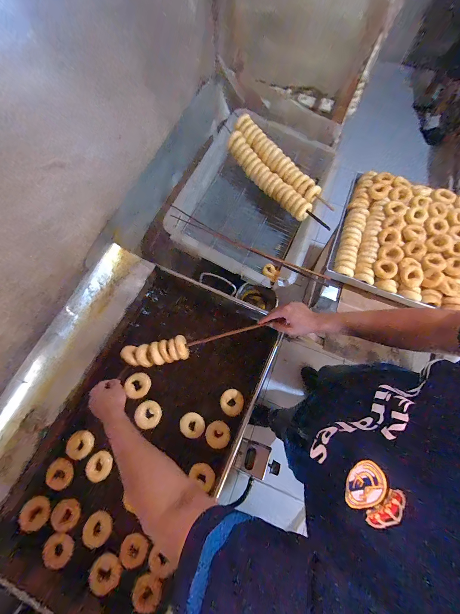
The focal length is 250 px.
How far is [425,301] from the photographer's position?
832mm

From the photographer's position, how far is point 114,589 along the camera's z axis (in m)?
0.600

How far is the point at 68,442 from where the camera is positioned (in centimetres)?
72.6

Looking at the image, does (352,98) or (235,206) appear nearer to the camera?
(235,206)

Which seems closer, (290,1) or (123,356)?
(123,356)

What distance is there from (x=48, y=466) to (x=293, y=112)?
1.638 m

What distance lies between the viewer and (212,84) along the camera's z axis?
0.966 meters

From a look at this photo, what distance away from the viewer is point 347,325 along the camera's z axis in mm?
590

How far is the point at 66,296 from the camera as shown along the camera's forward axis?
0.697 m

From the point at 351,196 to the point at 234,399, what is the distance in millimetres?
930

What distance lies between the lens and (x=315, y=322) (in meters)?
0.625

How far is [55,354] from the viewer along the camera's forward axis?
699mm

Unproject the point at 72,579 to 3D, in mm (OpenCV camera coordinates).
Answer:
(-389, 673, 610)

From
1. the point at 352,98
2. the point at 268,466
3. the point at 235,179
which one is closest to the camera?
the point at 268,466

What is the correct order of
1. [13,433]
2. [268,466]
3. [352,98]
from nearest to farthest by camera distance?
[13,433] → [268,466] → [352,98]

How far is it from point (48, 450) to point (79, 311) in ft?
1.317

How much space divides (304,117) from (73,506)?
1.726m

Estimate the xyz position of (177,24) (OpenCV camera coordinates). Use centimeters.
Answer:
(-16.4, -87.4, 76.4)

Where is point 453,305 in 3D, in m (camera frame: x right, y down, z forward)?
(0.740, -0.004, 0.818)

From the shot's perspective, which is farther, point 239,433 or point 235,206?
point 235,206

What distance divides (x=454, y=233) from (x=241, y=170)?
0.829 m

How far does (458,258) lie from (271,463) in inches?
37.89

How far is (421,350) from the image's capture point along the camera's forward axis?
0.506 meters
